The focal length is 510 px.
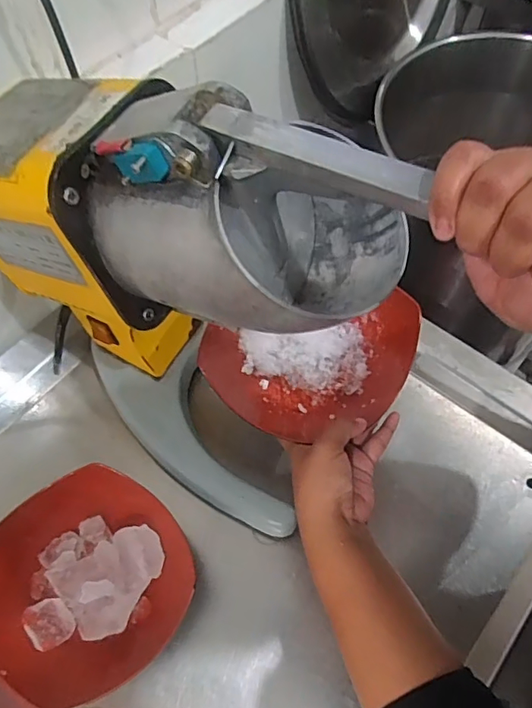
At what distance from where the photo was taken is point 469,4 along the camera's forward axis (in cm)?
100.7

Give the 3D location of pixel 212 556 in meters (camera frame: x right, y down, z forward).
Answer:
(-0.051, 0.200, 0.460)

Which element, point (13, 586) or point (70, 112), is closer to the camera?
point (70, 112)

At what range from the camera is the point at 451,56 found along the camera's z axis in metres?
0.89

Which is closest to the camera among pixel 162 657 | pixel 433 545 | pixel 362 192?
pixel 362 192

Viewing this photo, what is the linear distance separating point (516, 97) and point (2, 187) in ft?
2.98

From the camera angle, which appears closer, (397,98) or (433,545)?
(433,545)

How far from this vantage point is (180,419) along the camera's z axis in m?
0.49

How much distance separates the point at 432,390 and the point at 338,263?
0.26m

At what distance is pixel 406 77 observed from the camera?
903 millimetres

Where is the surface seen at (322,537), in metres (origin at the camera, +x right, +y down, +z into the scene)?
(0.040, 0.131, 0.331)

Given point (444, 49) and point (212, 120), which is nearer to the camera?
point (212, 120)

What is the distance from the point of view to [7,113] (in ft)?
1.24

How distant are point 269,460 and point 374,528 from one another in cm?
12.5

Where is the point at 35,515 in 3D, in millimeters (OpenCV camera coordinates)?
(-207, 153, 442)

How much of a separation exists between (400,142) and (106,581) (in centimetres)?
89.4

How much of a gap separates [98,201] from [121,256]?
3.3 centimetres

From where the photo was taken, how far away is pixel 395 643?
0.28 metres

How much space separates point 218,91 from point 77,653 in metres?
0.42

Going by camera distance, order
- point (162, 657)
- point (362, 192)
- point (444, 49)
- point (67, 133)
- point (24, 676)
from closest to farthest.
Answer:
point (362, 192) < point (67, 133) < point (24, 676) < point (162, 657) < point (444, 49)

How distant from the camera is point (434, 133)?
97.6 centimetres

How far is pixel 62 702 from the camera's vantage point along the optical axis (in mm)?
363

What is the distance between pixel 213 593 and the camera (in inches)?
17.44
